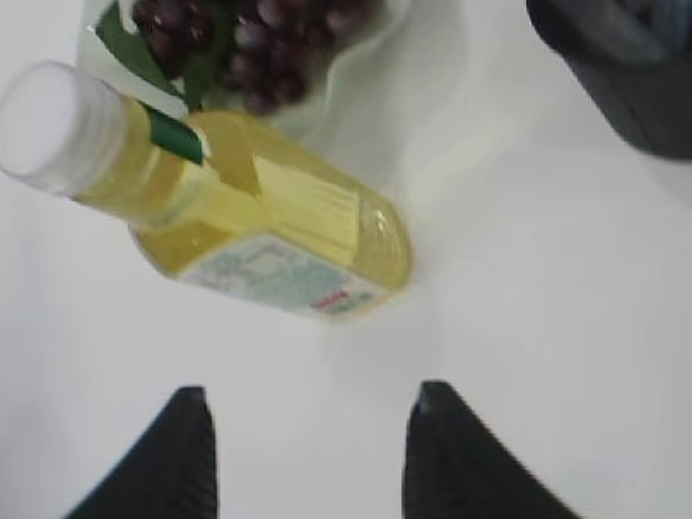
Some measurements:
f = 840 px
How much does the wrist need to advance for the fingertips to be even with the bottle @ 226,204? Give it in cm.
About 17.5 cm along the axis.
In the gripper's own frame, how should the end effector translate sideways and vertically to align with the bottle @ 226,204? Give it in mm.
You'd move 25 mm to the left and 40 mm down.
